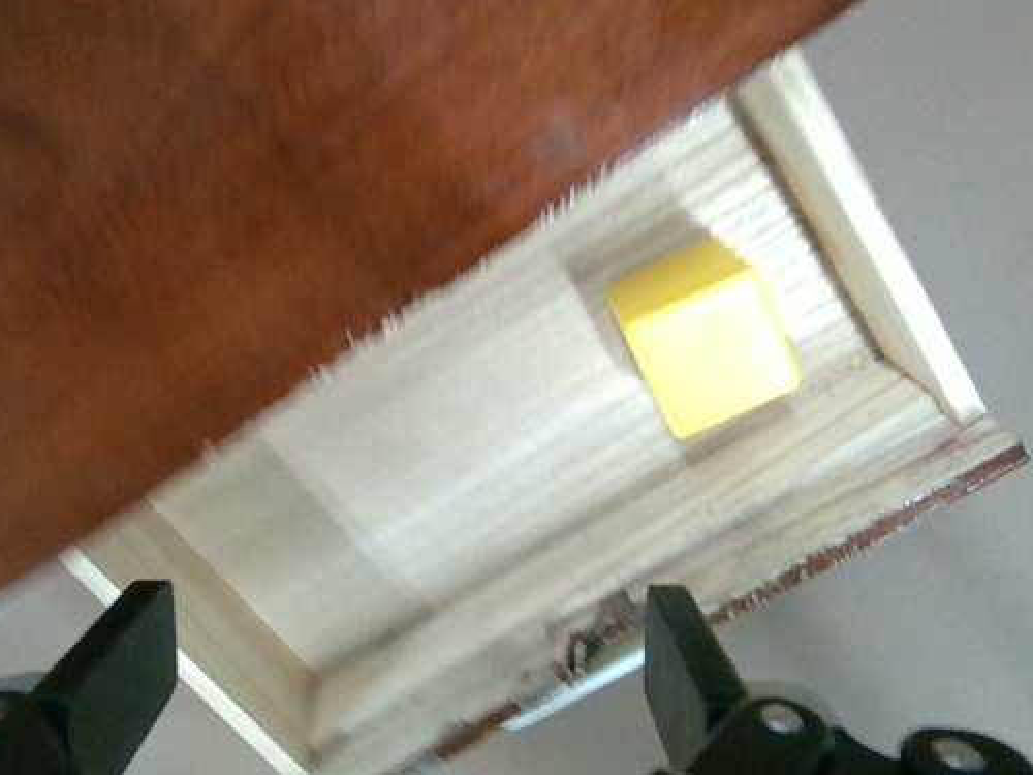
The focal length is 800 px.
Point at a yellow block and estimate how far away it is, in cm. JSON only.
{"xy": [695, 315], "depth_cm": 27.7}
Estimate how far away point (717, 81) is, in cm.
21.4
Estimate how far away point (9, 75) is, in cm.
22.1
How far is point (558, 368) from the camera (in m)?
0.340
